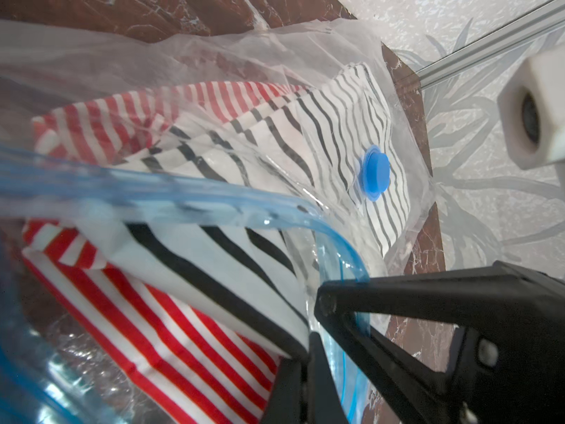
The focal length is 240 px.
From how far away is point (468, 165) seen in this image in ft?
1.596

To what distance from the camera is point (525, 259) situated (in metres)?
0.423

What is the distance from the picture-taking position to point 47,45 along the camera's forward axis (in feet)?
0.418

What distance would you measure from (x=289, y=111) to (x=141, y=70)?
10.9 cm

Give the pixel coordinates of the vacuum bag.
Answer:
(295, 47)

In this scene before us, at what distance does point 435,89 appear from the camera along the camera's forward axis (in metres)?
0.527

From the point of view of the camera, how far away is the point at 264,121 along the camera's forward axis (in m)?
0.191

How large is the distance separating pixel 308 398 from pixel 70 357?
0.118 m

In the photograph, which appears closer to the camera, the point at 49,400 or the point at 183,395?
the point at 49,400

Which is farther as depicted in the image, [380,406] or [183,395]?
[380,406]

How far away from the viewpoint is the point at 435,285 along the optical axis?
3.30 inches

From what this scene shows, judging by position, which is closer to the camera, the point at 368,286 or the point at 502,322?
the point at 502,322

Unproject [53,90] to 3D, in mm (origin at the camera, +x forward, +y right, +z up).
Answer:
(127, -112, 56)

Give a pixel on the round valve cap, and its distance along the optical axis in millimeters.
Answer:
(376, 177), 256 millimeters

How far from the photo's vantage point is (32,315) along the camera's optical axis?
11.5 cm

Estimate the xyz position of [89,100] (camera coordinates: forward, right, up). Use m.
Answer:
(0.135, -0.102, 0.055)

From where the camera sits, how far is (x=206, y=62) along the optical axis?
7.08 inches

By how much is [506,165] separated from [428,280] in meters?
0.537

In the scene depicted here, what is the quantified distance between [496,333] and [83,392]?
0.572 ft
